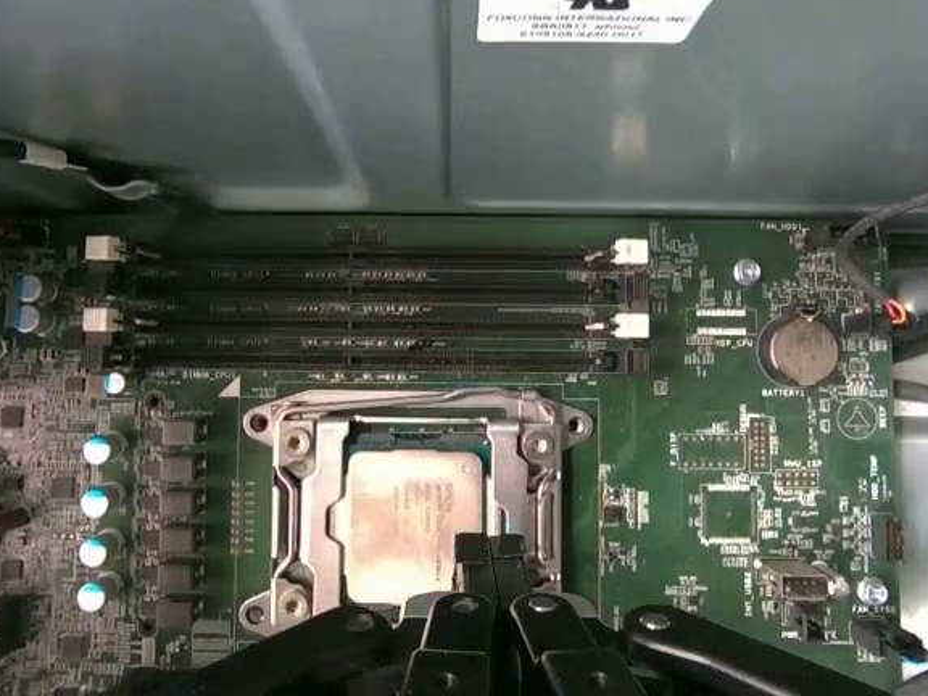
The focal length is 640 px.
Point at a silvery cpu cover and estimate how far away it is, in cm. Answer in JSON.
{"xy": [305, 511], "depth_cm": 18.3}
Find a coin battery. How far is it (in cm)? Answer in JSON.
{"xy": [799, 348], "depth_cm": 18.5}
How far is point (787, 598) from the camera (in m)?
0.185
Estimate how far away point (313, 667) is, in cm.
10.0
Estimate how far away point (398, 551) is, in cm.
18.0
